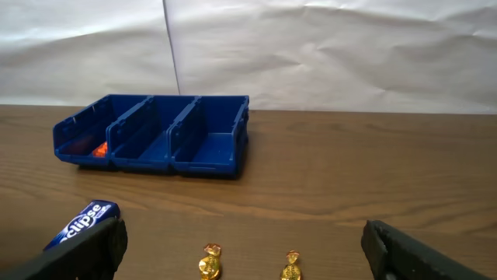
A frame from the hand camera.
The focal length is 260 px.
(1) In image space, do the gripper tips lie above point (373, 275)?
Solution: Yes.
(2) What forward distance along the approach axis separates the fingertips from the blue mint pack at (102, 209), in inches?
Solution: About 6.3 in.
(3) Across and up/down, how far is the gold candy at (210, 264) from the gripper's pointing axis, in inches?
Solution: Shift 1.6 in left and 6.3 in down.
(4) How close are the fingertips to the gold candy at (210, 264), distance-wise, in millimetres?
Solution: 190 mm.
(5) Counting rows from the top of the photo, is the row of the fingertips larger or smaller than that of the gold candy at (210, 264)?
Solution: The row number is smaller for the fingertips.
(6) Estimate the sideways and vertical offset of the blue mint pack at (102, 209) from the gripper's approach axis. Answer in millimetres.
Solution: Shift 183 mm left and 149 mm down.
